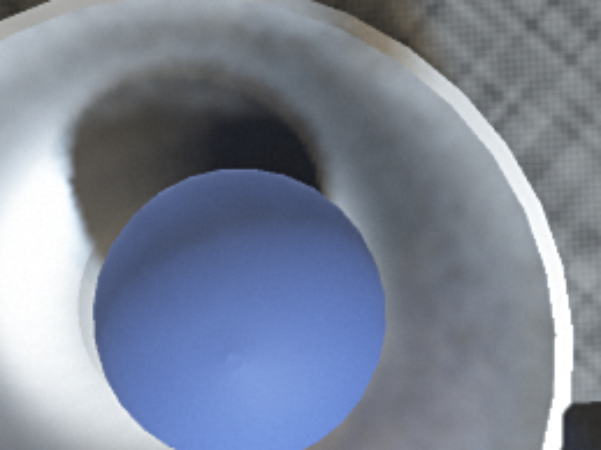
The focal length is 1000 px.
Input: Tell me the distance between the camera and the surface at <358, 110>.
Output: About 205 millimetres
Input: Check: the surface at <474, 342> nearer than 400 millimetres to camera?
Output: Yep
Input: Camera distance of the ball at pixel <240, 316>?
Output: About 168 millimetres
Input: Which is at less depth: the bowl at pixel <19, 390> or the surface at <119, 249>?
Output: The surface at <119, 249>
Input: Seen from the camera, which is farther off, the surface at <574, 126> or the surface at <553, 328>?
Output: The surface at <574, 126>
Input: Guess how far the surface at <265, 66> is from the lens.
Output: About 203 millimetres
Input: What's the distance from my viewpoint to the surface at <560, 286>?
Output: About 186 millimetres
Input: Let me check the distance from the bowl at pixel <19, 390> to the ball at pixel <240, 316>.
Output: About 82 millimetres
